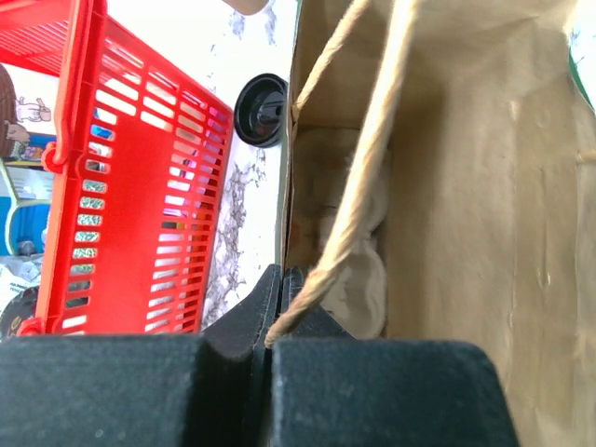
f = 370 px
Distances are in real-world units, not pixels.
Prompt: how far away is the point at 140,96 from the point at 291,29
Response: 9.0 inches

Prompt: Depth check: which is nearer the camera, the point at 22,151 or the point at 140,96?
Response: the point at 140,96

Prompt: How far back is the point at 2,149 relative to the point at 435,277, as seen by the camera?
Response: 6.7 inches

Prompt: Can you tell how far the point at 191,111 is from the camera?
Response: 16.7 inches

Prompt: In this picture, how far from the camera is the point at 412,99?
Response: 10.1 inches

